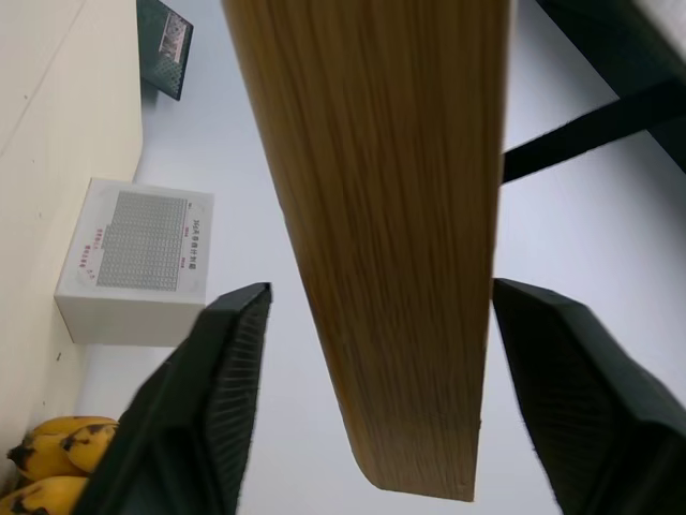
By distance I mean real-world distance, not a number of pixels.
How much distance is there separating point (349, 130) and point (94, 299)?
0.43 metres

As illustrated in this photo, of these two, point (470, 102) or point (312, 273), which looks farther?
point (312, 273)

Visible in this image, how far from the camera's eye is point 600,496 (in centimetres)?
6.5

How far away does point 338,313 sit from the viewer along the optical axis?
0.09 m

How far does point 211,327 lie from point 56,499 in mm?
317

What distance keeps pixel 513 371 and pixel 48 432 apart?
40.5 centimetres

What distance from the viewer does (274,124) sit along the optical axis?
72 mm

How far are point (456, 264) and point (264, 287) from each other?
1.68 inches

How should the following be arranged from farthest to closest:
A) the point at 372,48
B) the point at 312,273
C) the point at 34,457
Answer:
the point at 34,457, the point at 312,273, the point at 372,48

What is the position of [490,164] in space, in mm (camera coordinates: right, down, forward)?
(24, -15, 67)

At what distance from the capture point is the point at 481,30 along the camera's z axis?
5.8cm

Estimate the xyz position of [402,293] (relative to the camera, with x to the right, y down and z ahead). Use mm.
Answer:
(13, 7, 84)

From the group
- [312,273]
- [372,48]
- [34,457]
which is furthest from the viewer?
[34,457]

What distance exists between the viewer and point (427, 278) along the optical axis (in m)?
0.08

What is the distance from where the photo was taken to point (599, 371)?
6.3 centimetres

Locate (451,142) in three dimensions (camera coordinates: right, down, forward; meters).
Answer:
(0.018, -0.018, 0.066)

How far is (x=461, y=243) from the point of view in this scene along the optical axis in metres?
0.07

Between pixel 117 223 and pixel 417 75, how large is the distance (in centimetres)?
48.7

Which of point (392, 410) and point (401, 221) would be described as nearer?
point (401, 221)

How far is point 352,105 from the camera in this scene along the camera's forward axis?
66 mm

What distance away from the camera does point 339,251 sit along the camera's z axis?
0.272 ft

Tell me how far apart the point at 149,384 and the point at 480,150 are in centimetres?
6.3
